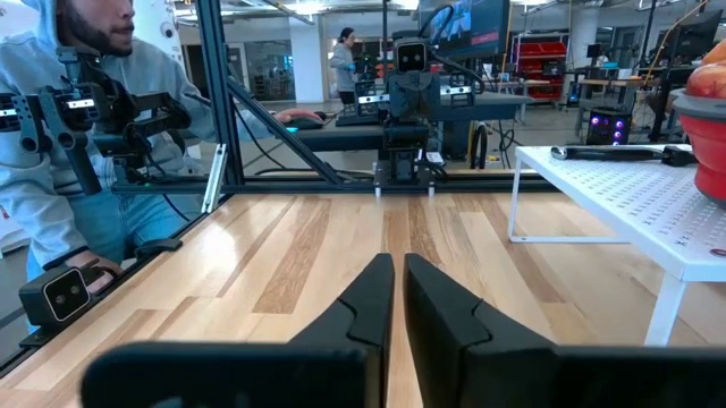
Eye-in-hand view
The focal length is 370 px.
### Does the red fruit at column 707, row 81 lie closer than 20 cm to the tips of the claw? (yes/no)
no

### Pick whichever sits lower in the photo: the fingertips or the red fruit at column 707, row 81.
the fingertips

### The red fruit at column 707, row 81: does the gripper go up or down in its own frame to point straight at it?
up

